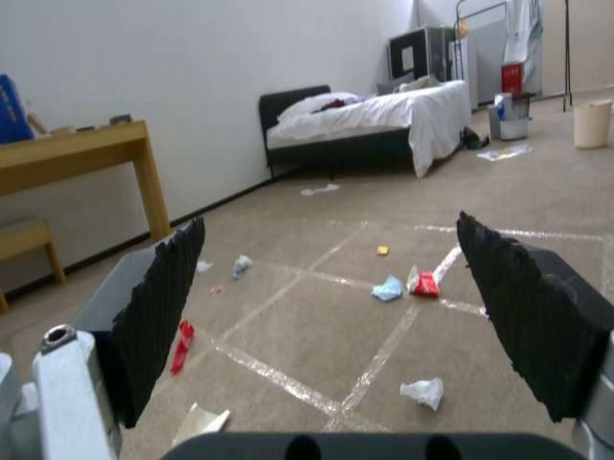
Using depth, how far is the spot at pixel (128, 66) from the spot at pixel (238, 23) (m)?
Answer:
1.33 m
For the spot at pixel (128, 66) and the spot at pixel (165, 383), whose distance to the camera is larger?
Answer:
the spot at pixel (128, 66)
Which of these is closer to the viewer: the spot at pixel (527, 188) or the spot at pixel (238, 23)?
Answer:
the spot at pixel (527, 188)
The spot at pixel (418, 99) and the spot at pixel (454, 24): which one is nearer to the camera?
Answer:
the spot at pixel (418, 99)
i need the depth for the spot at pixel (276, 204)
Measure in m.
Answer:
2.97 m
